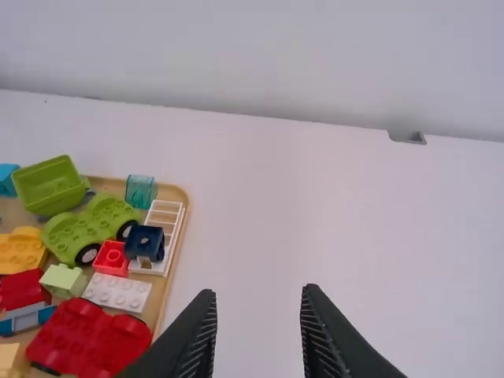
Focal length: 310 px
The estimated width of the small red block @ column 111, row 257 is 3 centimetres.
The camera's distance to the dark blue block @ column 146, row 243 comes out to 31 centimetres.
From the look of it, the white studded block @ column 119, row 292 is 31 centimetres from the camera.
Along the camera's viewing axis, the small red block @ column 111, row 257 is 32 centimetres out.
